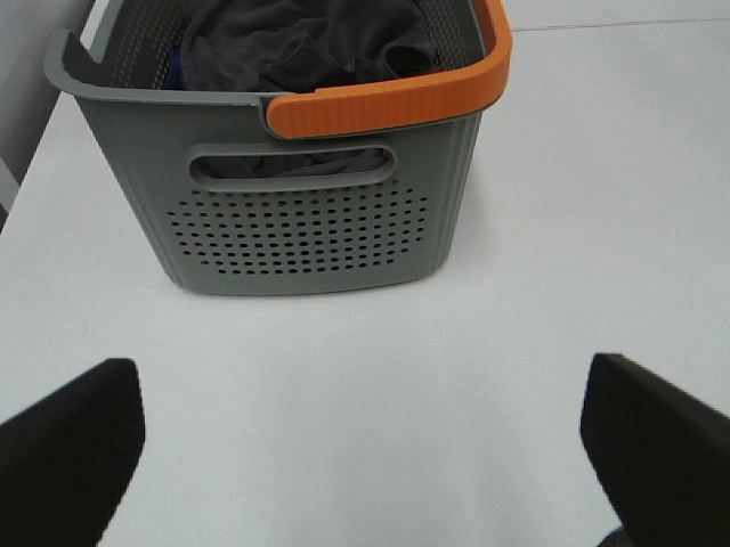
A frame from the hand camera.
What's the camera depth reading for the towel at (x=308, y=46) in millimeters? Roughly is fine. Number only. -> 472
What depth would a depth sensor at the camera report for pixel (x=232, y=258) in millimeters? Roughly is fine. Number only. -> 392
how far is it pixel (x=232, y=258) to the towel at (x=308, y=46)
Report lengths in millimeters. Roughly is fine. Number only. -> 199
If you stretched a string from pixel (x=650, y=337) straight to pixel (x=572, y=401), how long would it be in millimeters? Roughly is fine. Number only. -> 86
